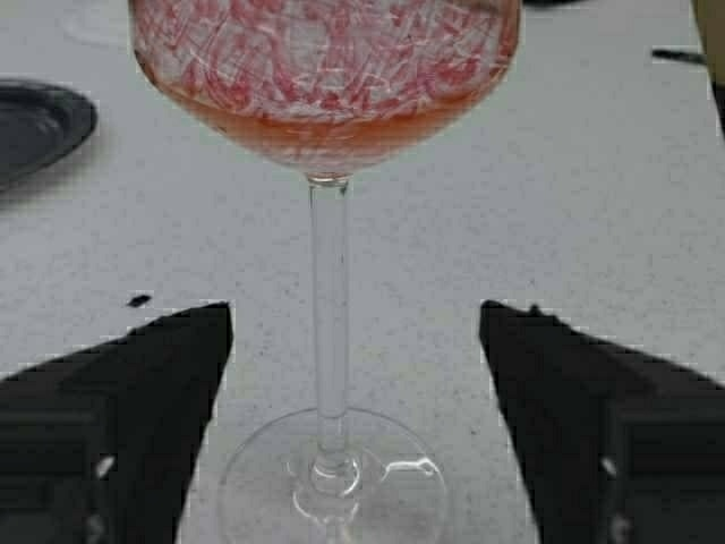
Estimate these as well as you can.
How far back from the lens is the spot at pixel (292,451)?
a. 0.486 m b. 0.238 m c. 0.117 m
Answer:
b
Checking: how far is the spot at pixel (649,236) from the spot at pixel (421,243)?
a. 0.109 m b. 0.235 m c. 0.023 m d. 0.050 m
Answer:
a
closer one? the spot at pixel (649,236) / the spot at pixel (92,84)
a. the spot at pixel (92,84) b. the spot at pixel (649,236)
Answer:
b
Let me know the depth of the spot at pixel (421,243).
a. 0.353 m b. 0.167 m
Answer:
a
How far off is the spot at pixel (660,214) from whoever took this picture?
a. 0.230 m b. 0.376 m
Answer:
b
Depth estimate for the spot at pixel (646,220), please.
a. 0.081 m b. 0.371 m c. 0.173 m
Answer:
b
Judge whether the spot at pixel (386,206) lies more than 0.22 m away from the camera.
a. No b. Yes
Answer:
b
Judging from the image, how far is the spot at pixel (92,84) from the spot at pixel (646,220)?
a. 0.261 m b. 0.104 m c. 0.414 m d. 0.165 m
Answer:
c
